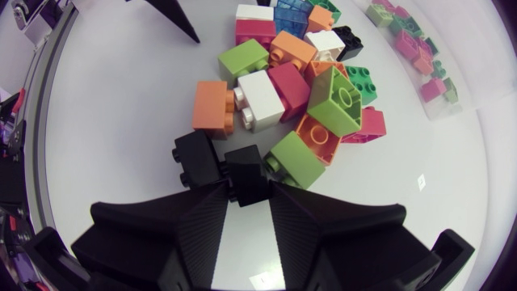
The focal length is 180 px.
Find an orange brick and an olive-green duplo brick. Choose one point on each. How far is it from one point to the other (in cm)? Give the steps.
Orange brick: pixel (212, 114), depth ≈ 10.7 cm
Olive-green duplo brick: pixel (292, 160), depth ≈ 10.2 cm
Gap in the image plane ≈ 5.3 cm
Depth gap = 10.7 − 10.2 = 0.5 cm
Total distance = √(gap in the image plane² + depth gap²) = √(5.3² + 0.5²) = 5.3 cm
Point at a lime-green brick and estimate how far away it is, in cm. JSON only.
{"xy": [381, 17], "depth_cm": 16.6}
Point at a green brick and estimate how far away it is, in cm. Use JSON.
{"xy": [243, 60], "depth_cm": 11.7}
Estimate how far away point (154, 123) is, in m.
0.135
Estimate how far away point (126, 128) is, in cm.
13.2
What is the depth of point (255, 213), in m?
0.123
